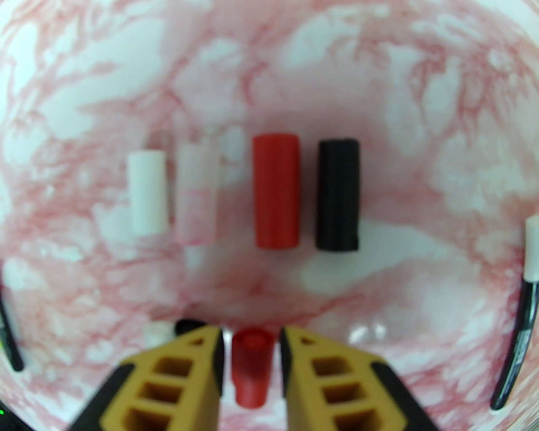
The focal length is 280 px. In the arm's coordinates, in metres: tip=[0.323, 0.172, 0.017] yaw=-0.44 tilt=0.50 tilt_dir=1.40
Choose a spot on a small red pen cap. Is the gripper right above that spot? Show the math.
Small red pen cap: at (252, 365)
Spot straight below the gripper: (263, 327)
Error right in the picture ~ -0.004 m
Error up in the picture ~ -0.015 m
Picture right, in the arm's axes = (cos(yaw), sin(yaw)) = (cos(-0.44), sin(-0.44)) = (0.905, -0.426)
Picture up, in the arm's axes = (-sin(yaw), cos(yaw)) = (0.426, 0.905)
Move = error right * picture right + error up * picture up = -0.004 * (0.905, -0.426) + (-0.015) * (0.426, 0.905) = (-0.010, -0.012) m
Goal = tip + move = (0.323, 0.172) + (-0.010, -0.012) = (0.313, 0.160) m
Distance to move = sqrt((-0.010)**2 + (-0.012)**2) = 0.016 m
Lined up (within 0.02 m)? 0.016 < 0.02, so yes
